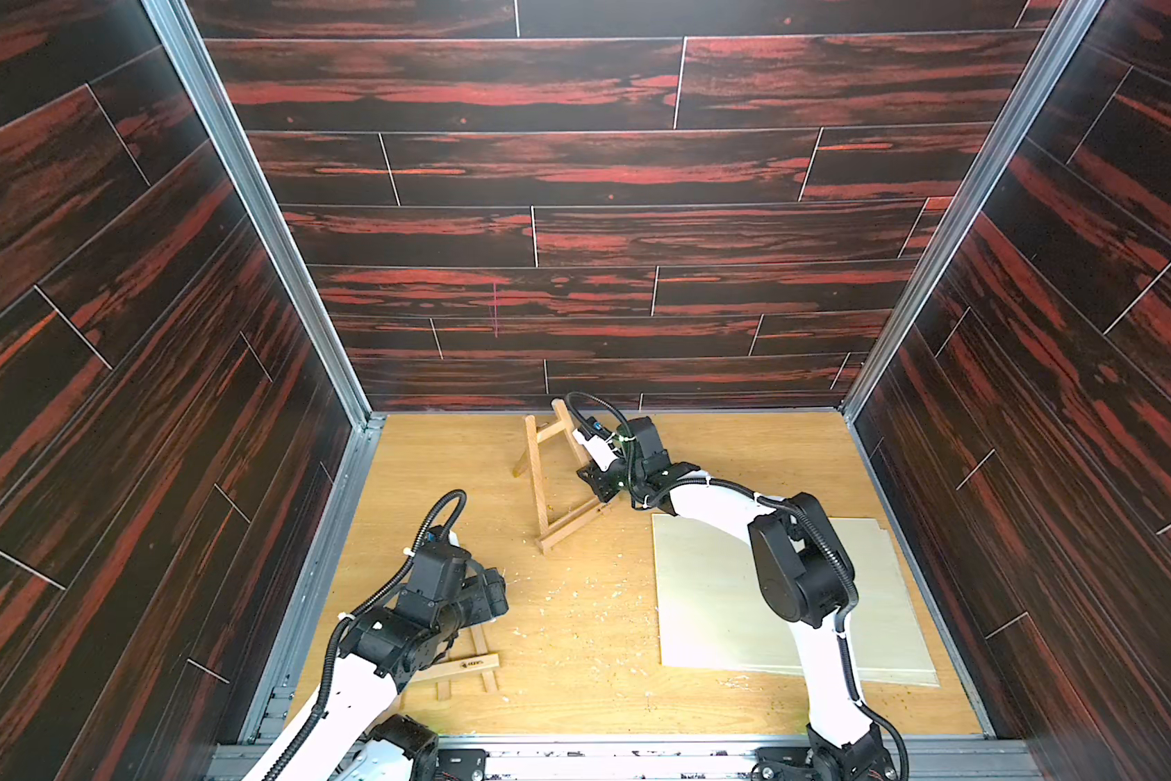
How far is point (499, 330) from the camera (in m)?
1.05
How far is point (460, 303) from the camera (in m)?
1.00
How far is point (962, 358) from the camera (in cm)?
88.6
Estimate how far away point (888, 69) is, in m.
0.72
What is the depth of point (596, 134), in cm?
77.9
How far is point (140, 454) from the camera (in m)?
0.64
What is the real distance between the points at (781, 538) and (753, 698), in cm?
38.6
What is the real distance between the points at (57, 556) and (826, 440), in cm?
129.0
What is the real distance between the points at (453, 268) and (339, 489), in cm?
55.1
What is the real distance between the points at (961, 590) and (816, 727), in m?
0.45
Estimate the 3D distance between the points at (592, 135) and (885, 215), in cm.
52.9
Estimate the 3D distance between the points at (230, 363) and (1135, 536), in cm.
125.8
